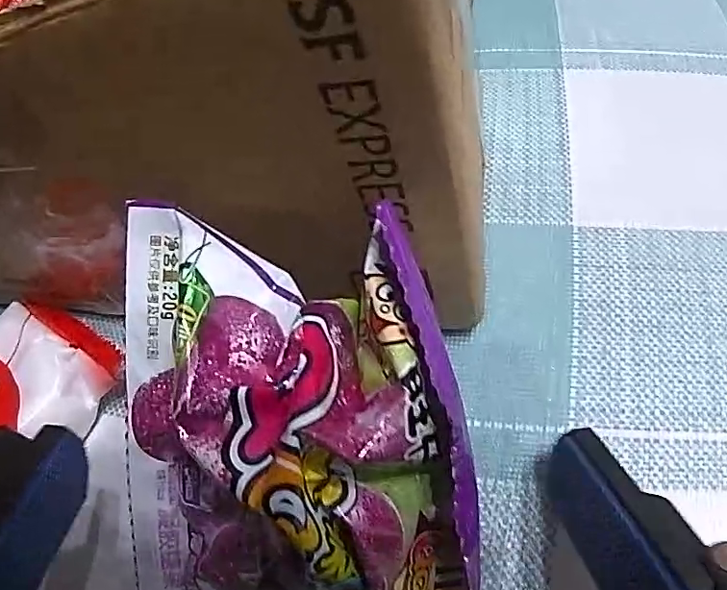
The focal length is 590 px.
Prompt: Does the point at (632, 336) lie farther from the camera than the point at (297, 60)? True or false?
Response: true

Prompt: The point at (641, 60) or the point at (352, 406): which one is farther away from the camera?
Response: That's the point at (641, 60).

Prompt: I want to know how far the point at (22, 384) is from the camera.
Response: Its depth is about 15.6 centimeters.

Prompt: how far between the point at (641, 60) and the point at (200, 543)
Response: Close to 23.0 centimeters.

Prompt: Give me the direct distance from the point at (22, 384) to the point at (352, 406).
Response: I get 11.4 centimeters.

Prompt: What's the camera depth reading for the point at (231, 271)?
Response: It's roughly 12.0 centimeters from the lens.

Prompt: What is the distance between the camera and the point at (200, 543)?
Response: 12.6 centimeters from the camera.

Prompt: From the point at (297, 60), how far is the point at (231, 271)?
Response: Approximately 4.8 centimeters.

